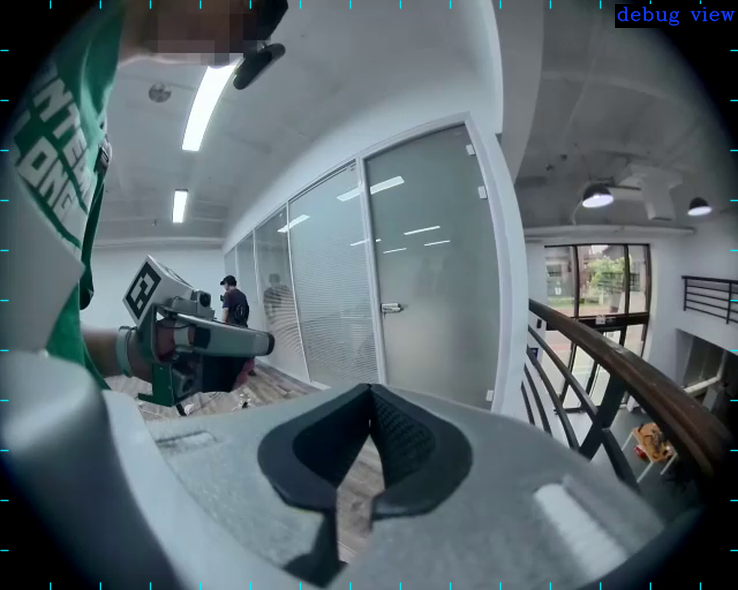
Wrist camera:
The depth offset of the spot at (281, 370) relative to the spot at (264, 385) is 0.41 m.
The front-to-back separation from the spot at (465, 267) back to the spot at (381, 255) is 0.31 m.
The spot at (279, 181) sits 1.91 m from the camera.
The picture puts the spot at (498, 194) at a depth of 0.81 m.
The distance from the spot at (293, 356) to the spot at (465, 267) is 2.21 m.
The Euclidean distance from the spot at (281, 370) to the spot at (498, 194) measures 3.18 m.
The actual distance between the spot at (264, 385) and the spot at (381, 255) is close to 2.25 m.
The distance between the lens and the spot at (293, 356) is 2.13 m.
